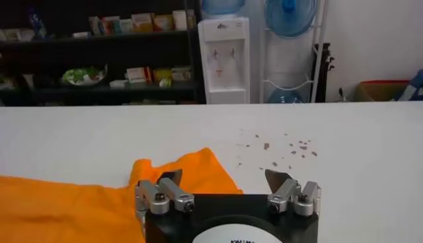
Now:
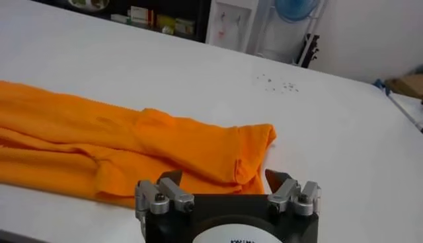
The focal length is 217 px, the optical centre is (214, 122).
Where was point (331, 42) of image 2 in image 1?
[345, 45]
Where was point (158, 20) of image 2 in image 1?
[155, 74]
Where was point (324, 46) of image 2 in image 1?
[340, 51]
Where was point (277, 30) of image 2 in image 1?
[279, 50]
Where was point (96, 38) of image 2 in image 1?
[30, 142]
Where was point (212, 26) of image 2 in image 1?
[207, 67]
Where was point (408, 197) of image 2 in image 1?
out of view
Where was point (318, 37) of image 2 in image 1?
[328, 44]
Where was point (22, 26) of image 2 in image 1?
out of view
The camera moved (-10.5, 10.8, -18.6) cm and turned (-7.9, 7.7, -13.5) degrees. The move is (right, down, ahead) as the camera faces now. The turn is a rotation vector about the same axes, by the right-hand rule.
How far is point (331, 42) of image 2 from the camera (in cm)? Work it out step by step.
Match in image 1: (345, 45)
Lens distortion: small
Without the rotation = (345, 45) rotated by (7.9, -7.7, 13.5) degrees = (330, 46)
Parallax in y = 46 - 42 = 4 px, too small to triangulate
Depth ~ 176.3 cm
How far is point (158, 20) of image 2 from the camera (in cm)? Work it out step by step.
Match in image 1: (155, 74)
Lens distortion: small
Without the rotation = (155, 74) rotated by (7.9, -7.7, 13.5) degrees = (137, 21)
Parallax in x = 137 - 158 = -21 px
Pixels from centre = 137 - 214 = -77 px
Depth = (focal length * move right - pixels from centre * move ahead) / parallax = (217 * (-10.5) - (-77) * (-18.6)) / (-21) = (-2278.5 - 1432.2) / (-21) = -3710.7 / (-21) = 176.7 cm
